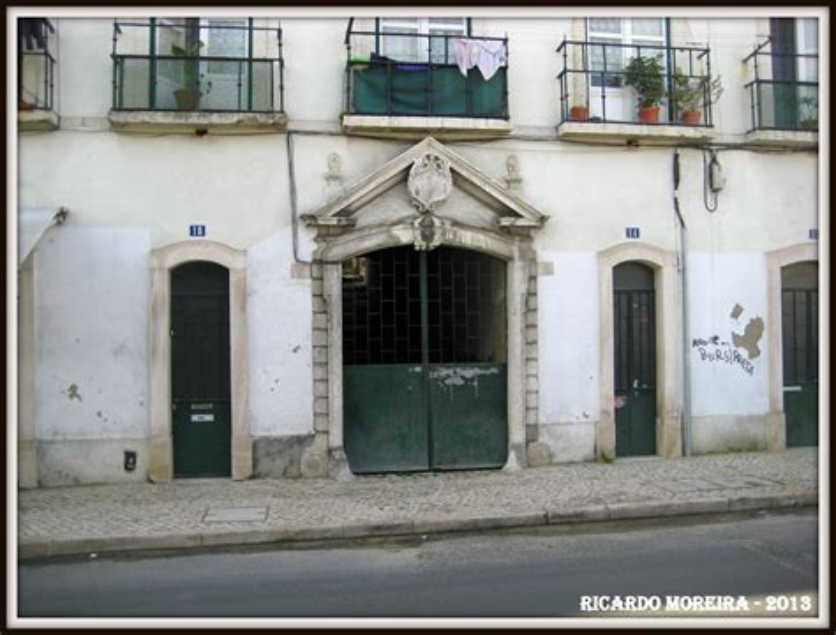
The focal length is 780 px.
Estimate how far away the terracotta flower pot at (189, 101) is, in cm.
1033.6
